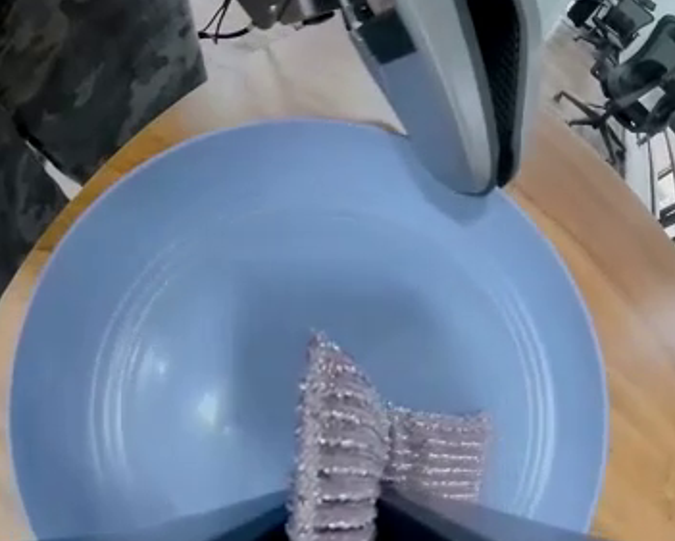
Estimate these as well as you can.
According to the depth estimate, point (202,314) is 11.7 cm from the camera.
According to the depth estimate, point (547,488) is 9.4 cm from the camera.
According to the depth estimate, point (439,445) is 10.0 cm from the camera.
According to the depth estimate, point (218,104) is 17.6 cm from the camera.
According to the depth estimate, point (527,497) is 9.3 cm from the camera.
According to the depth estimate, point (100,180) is 14.7 cm from the camera.
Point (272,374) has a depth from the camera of 11.2 cm.
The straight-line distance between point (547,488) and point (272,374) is 14.4 cm.
